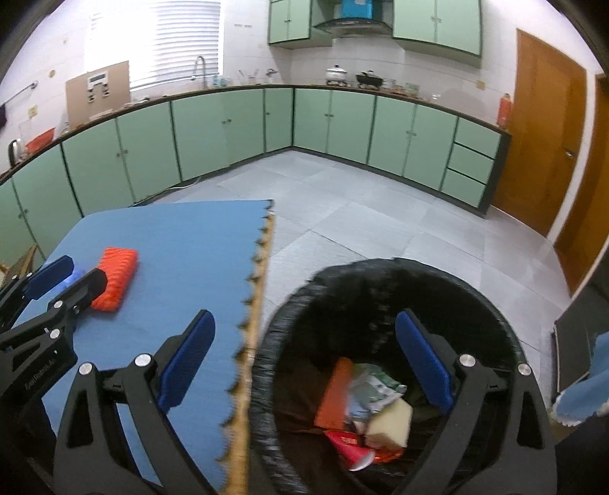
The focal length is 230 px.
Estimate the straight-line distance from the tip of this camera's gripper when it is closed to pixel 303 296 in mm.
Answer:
131

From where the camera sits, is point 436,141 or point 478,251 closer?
point 478,251

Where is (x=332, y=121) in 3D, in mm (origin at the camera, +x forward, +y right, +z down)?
(2024, 260, -1244)

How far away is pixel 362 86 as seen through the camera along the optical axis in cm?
184.6

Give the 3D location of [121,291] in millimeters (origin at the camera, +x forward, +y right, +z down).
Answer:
(248, -259, 59)

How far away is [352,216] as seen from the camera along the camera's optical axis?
1.424 meters

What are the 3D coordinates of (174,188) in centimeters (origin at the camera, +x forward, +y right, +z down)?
(165.8, -108.5, -49.8)

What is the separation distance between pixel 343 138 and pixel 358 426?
7.341 ft

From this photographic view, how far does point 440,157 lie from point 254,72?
7.130 ft

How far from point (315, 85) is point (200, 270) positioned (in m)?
2.363

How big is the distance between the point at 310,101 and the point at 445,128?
4.406 ft

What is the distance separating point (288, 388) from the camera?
0.220m

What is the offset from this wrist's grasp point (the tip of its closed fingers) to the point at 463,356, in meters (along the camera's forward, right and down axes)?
(-0.064, 0.057, 0.003)

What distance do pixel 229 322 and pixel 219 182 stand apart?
177.4cm

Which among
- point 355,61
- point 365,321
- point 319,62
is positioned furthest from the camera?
point 319,62

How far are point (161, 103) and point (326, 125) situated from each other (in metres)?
1.543

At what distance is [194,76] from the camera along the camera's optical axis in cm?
150.5

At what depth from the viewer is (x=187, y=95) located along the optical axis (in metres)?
1.304

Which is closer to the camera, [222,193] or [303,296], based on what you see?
[303,296]

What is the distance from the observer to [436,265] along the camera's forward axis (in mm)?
1098

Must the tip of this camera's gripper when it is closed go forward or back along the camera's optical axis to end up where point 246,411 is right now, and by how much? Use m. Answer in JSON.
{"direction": "forward", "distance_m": 0.033}

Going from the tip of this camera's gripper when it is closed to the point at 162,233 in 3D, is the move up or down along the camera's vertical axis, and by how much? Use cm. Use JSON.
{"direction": "up", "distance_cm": 6.5}

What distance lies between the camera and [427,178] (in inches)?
68.54

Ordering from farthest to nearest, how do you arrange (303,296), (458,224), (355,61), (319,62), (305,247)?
1. (319,62)
2. (355,61)
3. (458,224)
4. (305,247)
5. (303,296)

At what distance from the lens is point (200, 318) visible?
9.6 cm

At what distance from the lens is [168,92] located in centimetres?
148.5

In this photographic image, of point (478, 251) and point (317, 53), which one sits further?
point (317, 53)
